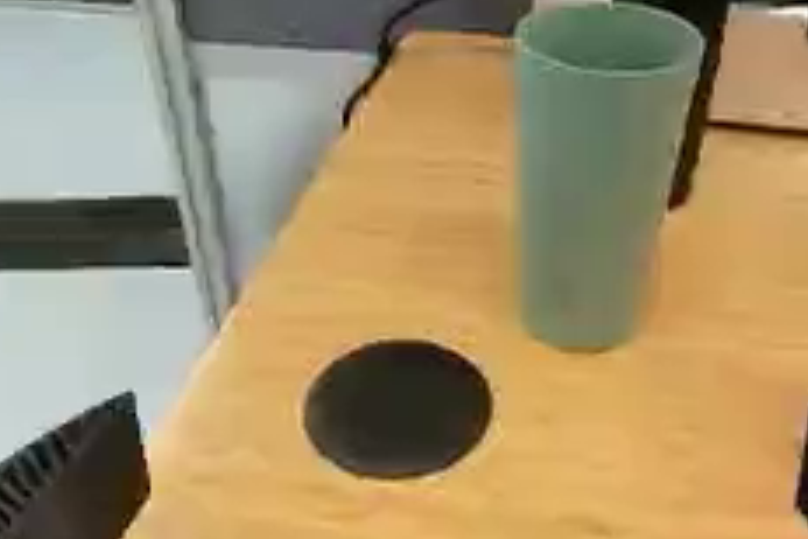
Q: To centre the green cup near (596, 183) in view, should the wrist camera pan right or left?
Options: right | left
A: right
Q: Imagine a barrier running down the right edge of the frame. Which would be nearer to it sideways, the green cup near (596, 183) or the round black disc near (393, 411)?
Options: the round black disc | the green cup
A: the green cup
